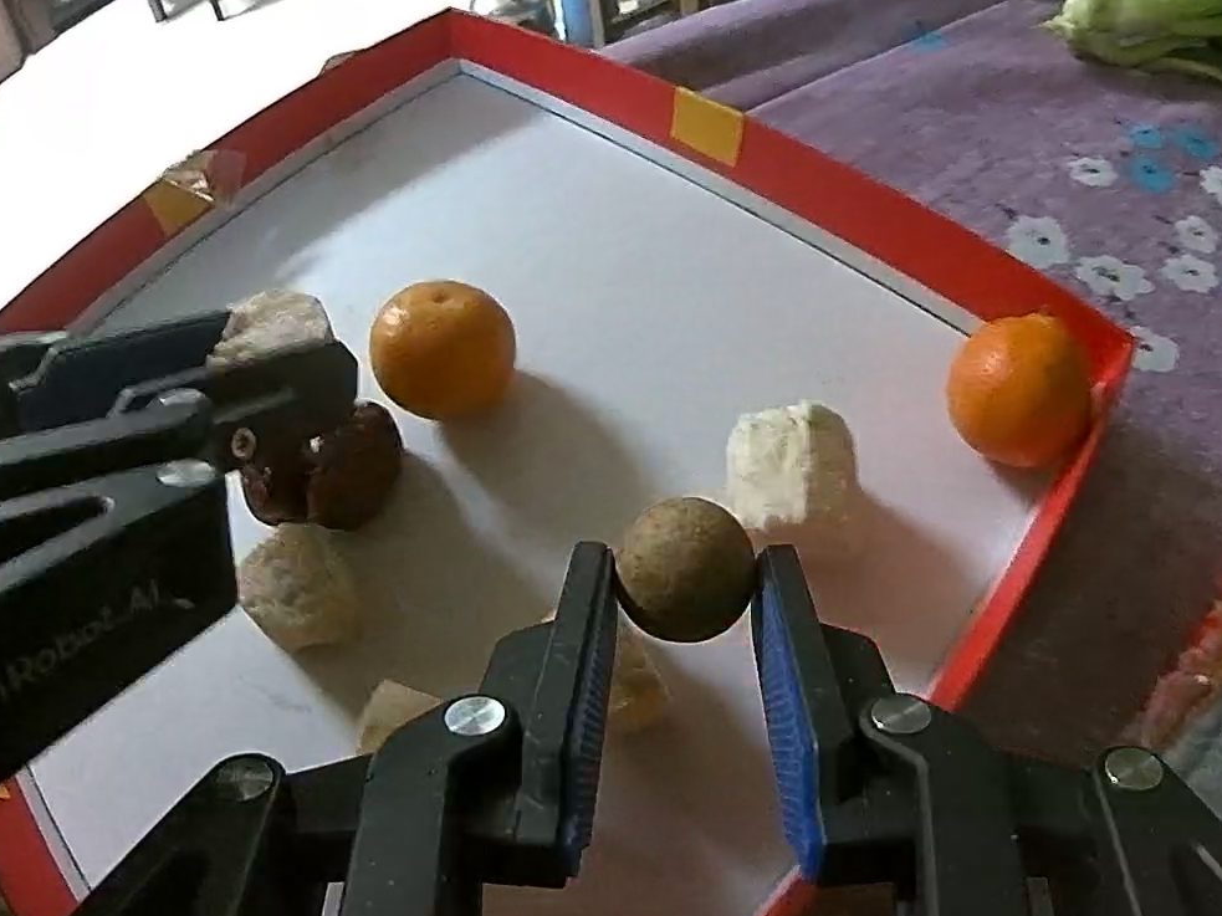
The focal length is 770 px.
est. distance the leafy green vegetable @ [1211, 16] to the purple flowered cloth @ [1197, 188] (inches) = 4.8
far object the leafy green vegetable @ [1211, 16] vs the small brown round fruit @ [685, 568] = leafy green vegetable
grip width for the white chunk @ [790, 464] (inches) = 1.0
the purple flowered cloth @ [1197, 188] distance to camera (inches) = 9.3
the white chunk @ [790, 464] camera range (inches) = 5.5
